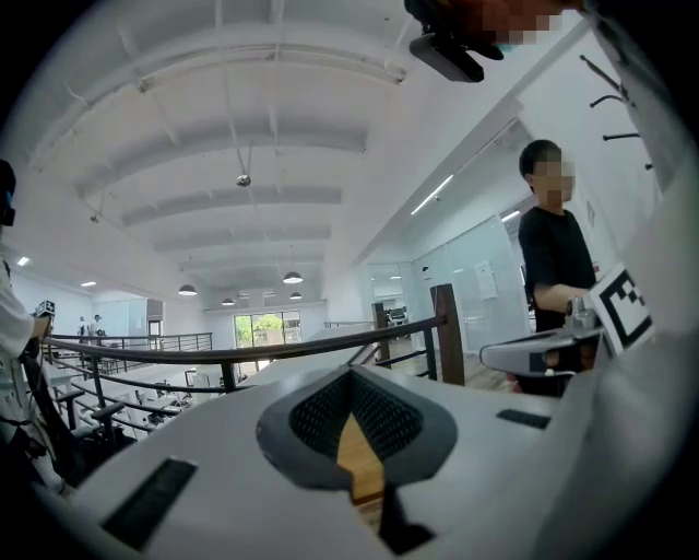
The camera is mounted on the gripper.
z offset point (x=366, y=354) from point (x=367, y=405) (meters): 2.49
z offset point (x=438, y=236) from point (x=411, y=370) (meters): 0.48
range to point (x=250, y=208) (meters): 3.48
